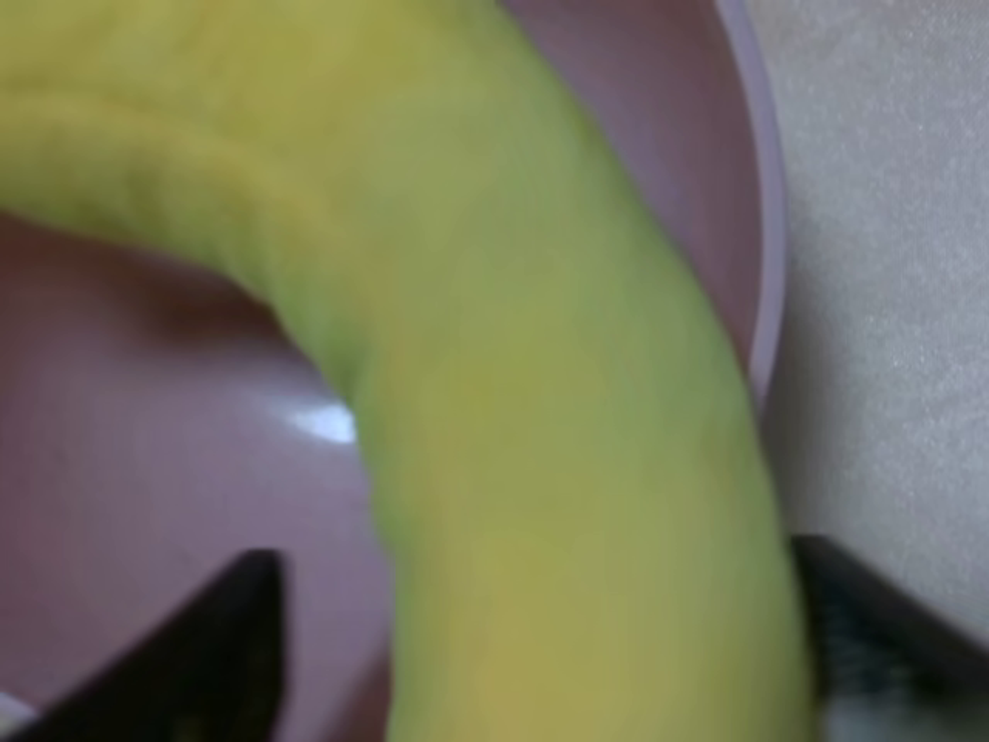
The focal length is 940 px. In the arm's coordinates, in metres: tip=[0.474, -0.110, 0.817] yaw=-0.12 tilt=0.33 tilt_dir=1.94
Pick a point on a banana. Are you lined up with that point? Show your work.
Banana: pixel (510, 387)
Spot straight below the gripper: (517, 606)
Offset right in the image ≈ 0.000 m
Offset up in the image ≈ 0.030 m
Image right, in the arm's axes = (cos(yaw), sin(yaw)) = (cos(-0.12), sin(-0.12)) = (0.993, -0.120)
Image up, in the arm's axes = (-sin(yaw), cos(yaw)) = (0.120, 0.993)
Move = offset right · image right + offset up · image up = 0.000 · (0.993, -0.120) + 0.030 · (0.120, 0.993) = (0.004, 0.030) m
Target = tip + move = (0.474, -0.110) + (0.004, 0.030) = (0.478, -0.080) m
Distance to move = √(0.004² + 0.030²) = 0.030 m
Lined up (within 0.02 m)? 0.030 ≥ 0.02, so no
